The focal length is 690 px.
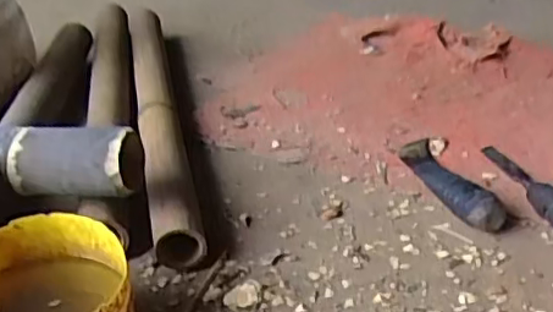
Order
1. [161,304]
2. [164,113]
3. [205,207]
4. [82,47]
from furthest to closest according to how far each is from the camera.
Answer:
[82,47] → [164,113] → [205,207] → [161,304]

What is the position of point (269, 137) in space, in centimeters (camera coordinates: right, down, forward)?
(-0.9, -2.4, 91.3)

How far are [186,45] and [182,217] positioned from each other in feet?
1.85

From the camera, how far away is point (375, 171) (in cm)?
82.7

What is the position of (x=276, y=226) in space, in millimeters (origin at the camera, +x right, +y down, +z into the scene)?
(0, 78, 761)

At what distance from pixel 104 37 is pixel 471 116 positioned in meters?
0.60

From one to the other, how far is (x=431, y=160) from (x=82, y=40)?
61.7cm

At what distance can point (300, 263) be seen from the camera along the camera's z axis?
2.307ft

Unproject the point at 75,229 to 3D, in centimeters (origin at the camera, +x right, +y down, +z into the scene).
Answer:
(-18.0, 6.6, 63.6)

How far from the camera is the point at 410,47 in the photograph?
1075 millimetres

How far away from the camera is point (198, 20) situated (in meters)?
1.30

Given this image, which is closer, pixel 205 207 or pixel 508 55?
pixel 205 207

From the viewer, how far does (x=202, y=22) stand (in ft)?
4.27

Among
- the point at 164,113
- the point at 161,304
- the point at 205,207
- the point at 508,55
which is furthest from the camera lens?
the point at 508,55

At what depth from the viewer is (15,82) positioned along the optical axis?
3.219ft

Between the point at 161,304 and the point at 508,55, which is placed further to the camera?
the point at 508,55

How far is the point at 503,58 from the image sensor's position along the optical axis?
1006 millimetres

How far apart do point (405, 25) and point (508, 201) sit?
43.0 cm

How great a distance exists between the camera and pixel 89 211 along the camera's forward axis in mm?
711

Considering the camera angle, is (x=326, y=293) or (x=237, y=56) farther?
(x=237, y=56)

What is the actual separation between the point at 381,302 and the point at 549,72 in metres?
0.51

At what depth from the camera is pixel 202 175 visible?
2.665ft

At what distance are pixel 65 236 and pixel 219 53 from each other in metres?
0.59
